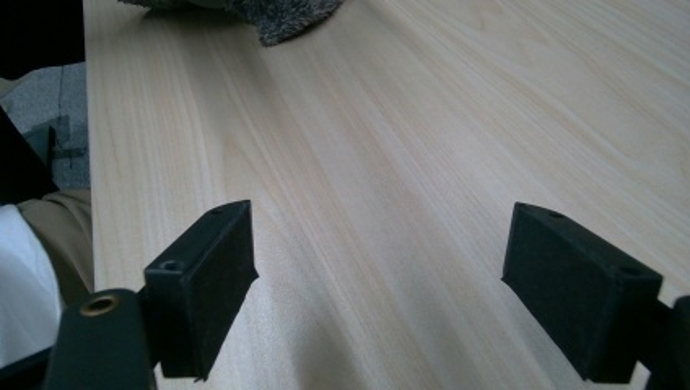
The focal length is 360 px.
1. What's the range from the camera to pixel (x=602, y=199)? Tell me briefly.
It's 5.8in away.
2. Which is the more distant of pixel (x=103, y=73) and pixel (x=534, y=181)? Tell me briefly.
The farther one is pixel (x=103, y=73).
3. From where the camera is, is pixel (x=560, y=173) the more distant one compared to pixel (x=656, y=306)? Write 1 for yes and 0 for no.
1
